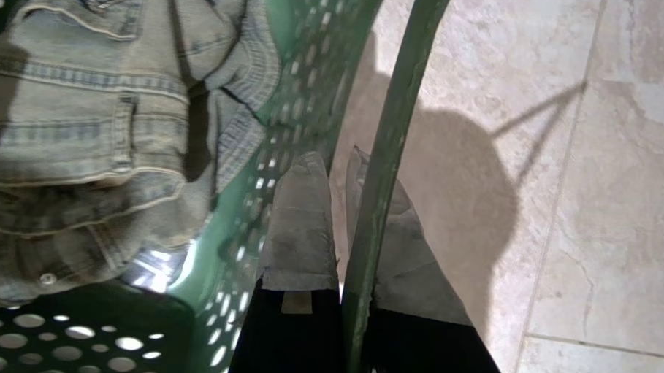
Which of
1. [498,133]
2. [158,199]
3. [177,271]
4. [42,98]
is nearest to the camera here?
[42,98]

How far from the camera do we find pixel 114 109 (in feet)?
0.866

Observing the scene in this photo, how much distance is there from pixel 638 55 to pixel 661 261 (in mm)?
208

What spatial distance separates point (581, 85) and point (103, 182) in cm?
43.8

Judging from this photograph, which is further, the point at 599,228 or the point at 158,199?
the point at 599,228

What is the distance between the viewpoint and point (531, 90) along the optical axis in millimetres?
463

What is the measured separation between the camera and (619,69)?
0.469 m

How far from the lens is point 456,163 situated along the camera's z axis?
0.463 m

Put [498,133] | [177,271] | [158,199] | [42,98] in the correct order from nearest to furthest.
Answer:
1. [42,98]
2. [158,199]
3. [177,271]
4. [498,133]

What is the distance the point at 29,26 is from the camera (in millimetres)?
238

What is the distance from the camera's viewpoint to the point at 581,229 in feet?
1.583

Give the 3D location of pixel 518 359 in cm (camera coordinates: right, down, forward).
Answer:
(19.0, 17.7, 49.0)

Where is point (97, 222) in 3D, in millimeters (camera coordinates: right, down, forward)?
(-143, 22, 271)

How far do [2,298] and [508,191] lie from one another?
0.429 metres

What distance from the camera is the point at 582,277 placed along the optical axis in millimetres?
488

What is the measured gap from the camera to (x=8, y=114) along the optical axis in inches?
9.28

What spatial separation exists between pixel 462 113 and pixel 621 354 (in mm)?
303

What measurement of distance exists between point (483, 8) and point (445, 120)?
11.1 centimetres

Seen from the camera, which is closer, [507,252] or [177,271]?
[177,271]

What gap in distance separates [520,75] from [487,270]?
0.636 feet

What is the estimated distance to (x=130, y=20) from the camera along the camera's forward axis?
26.1cm

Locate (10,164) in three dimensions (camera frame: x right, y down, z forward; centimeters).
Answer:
(-17.4, -1.2, 23.7)

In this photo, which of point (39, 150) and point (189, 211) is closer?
point (39, 150)
